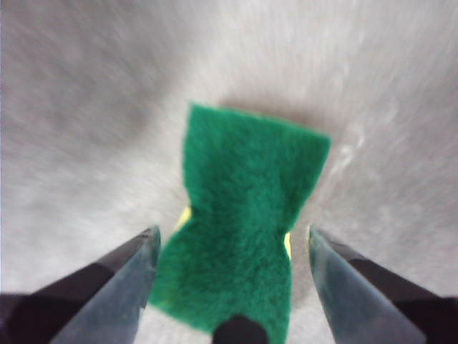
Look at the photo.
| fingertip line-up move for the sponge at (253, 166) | 9 millimetres to the right, 23 millimetres up |
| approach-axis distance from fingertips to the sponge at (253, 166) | 19 millimetres |
